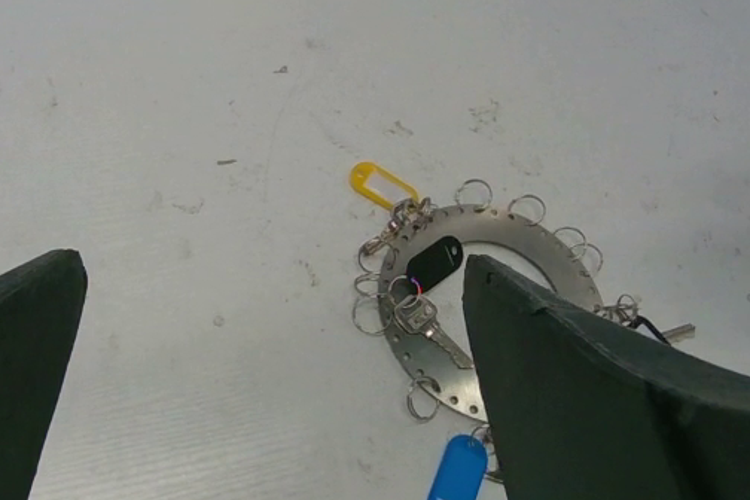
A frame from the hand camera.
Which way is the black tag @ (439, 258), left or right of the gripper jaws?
right

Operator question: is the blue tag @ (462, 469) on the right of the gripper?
yep

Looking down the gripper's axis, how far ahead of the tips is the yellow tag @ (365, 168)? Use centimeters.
about 20.2 centimeters

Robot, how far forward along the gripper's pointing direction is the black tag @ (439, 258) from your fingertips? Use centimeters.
about 13.7 centimeters

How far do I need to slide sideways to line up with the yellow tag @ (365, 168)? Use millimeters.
right by 50 millimeters

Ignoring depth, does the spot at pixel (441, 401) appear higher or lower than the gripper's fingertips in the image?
lower

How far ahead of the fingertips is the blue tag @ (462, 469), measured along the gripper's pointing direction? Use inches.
about 0.7 inches

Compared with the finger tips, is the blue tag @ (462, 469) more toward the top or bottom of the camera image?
bottom

